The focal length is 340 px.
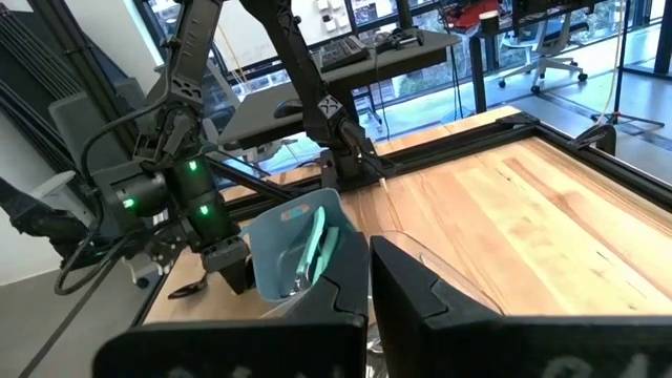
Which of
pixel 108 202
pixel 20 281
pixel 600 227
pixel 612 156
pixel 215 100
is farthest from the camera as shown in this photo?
pixel 20 281

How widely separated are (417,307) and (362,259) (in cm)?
2.3

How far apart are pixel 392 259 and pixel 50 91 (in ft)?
10.265

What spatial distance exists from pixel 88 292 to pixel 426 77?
3326mm

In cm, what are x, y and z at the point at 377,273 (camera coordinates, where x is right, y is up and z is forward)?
(0.9, -2.2, 8.6)

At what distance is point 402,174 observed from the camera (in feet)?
2.212

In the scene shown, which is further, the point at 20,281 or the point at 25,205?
the point at 20,281

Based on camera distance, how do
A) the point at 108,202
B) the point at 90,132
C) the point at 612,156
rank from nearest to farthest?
the point at 108,202 < the point at 612,156 < the point at 90,132

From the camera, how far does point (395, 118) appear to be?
3.302 meters

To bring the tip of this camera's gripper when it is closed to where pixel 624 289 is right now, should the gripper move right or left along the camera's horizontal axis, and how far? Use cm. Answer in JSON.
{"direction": "right", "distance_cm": 27.6}

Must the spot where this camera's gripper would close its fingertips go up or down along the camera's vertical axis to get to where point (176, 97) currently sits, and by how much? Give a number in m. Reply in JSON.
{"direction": "up", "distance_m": 0.131}

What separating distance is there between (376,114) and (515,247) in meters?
3.059

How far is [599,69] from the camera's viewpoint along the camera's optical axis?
304.8 cm

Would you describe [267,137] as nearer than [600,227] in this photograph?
No

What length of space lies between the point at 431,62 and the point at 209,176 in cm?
78.1

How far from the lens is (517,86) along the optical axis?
326.7cm

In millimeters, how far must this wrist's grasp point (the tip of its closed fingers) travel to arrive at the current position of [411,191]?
516

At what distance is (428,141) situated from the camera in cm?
76.5

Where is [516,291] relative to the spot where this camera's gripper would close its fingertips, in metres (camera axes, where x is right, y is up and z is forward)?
(0.183, -0.096, 0.267)

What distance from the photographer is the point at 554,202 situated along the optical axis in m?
0.482

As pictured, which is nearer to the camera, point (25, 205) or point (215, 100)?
point (25, 205)

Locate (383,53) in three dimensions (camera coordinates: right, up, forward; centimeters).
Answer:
(12.6, 41.8, 104.4)

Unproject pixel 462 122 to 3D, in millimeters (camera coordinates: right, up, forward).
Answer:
(279, 155, 791)

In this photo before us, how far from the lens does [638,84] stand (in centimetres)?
263.8

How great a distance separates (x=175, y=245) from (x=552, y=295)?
0.449 metres

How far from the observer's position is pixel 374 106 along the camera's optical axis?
3503mm

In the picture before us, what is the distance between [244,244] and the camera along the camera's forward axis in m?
0.445
